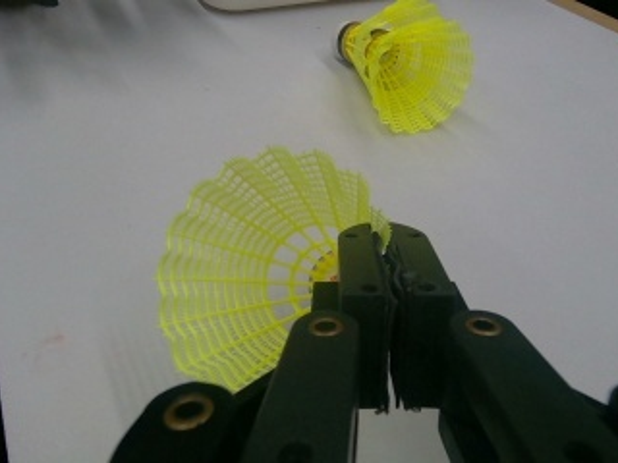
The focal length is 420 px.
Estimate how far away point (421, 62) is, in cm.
26.6
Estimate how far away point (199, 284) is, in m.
0.135
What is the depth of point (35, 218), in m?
0.186
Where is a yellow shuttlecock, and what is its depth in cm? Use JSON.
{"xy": [408, 49], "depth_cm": 26.8}
